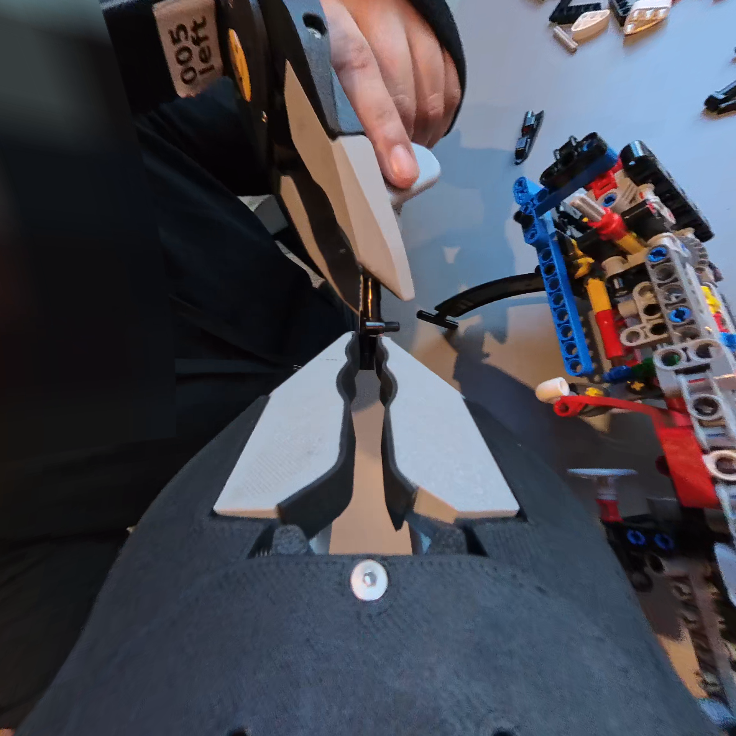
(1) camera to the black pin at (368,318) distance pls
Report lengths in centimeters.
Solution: 14 cm
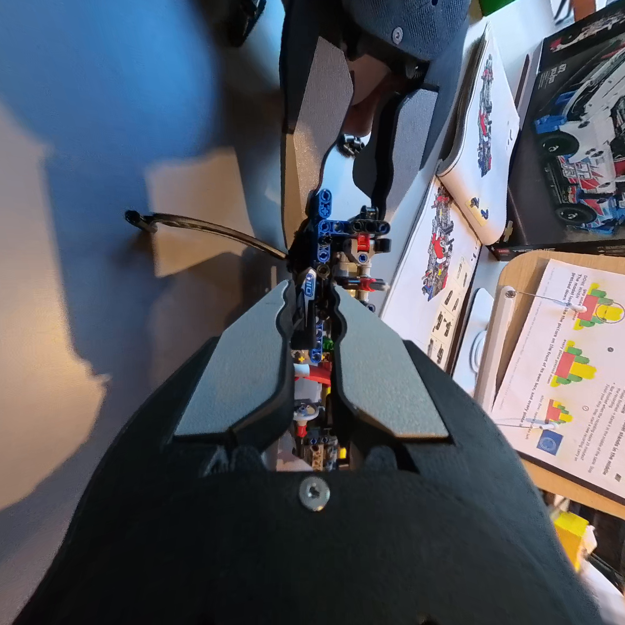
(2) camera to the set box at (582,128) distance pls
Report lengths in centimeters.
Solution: 45 cm
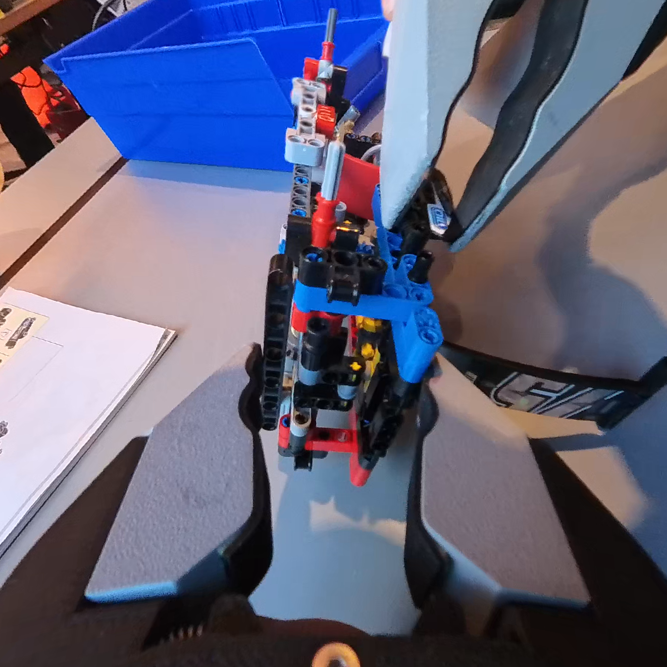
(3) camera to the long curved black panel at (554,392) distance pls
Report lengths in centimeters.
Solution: 15 cm
